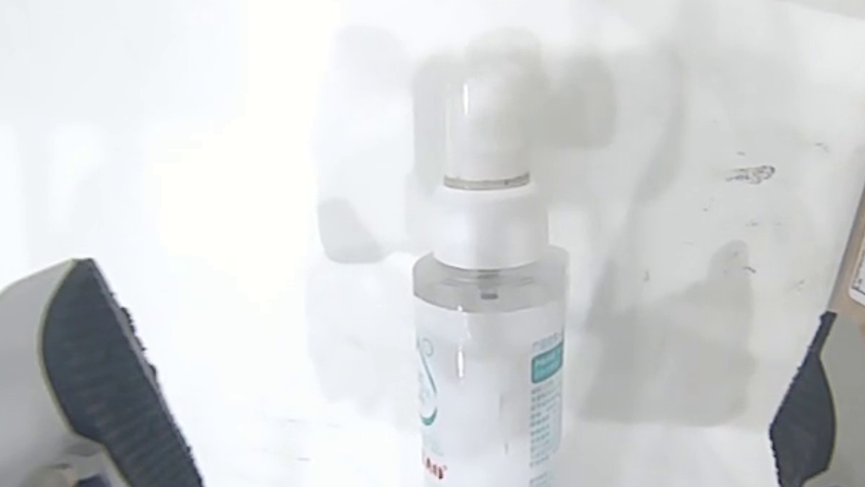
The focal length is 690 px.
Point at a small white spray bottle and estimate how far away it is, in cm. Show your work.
Pixel: (494, 281)
Edges: (416, 334), (562, 334)
Size in the image = 562 - 416 = 146 px
Real size ~ 3.6 cm
Distance = focal length * real size / size in the image = 690 * 3.6 / 146 = 17.0 cm
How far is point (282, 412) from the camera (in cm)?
21.3
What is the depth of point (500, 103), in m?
0.165
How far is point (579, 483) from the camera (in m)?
0.221
